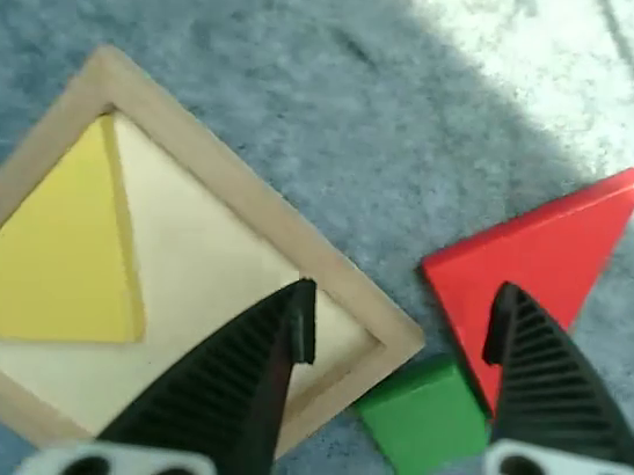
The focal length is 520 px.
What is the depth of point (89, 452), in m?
0.071
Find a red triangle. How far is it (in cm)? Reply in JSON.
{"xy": [533, 255], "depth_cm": 15.0}
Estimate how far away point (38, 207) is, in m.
0.144
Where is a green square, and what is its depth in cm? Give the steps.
Location: (429, 418)
Endpoints: (378, 446), (470, 393)
Span in pixels = √((470 − 378)² + (446 − 393)²) = 106 px
Actual span ≈ 3.5 cm
Distance = focal length × actual span / span in pixels = 520 × 3.5 / 106 = 17.2 cm
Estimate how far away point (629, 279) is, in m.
0.165
